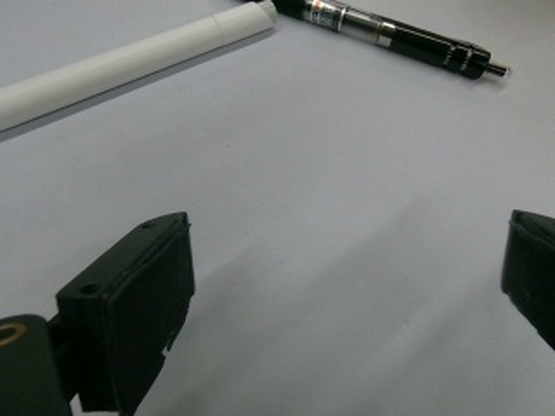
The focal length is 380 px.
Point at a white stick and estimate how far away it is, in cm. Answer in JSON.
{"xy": [6, 108], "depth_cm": 13.2}
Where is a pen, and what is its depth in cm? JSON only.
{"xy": [444, 52], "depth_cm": 16.5}
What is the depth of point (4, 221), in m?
0.124
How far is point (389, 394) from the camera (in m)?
0.110
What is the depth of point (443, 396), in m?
0.111
